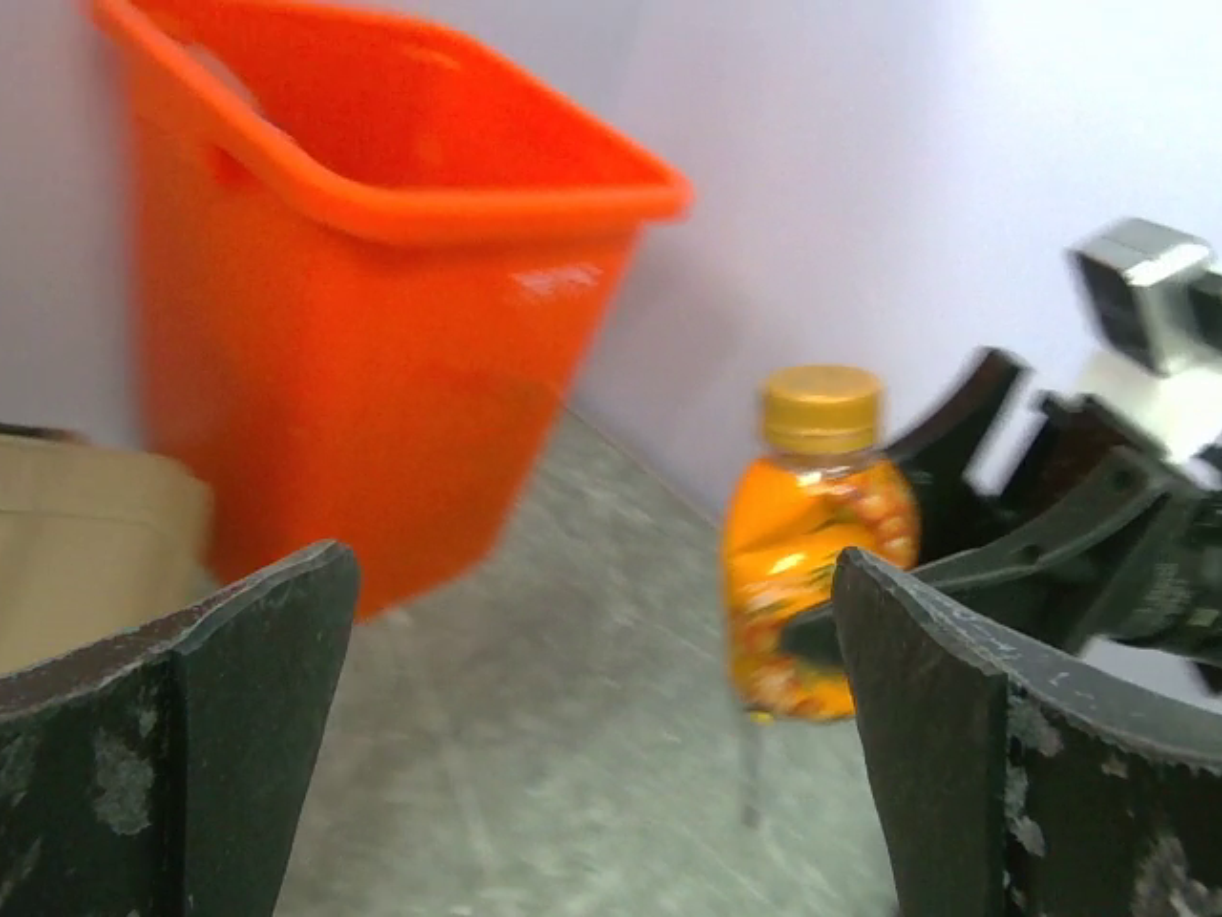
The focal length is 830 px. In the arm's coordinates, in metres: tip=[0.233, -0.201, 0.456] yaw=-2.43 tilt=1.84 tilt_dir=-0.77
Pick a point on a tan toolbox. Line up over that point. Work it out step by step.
Tan toolbox: at (12, 543)
Where the gripper would land: below the image
Error right in the image ≈ -0.206 m
Error up in the image ≈ 0.161 m
Image right, in the arm's axes = (cos(yaw), sin(yaw)) = (cos(-2.43), sin(-2.43)) = (-0.757, -0.653)
Image up, in the arm's axes = (-sin(yaw), cos(yaw)) = (0.653, -0.757)
Move = error right × image right + error up × image up = -0.206 × (-0.757, -0.653) + 0.161 × (0.653, -0.757) = (0.261, 0.013) m
Goal = tip + move = (0.233, -0.201) + (0.261, 0.013) = (0.494, -0.188) m
Length of the move = √(0.261² + 0.013²) = 0.261 m
Lined up already (within 0.02 m)? 0.261 ≥ 0.02, so no
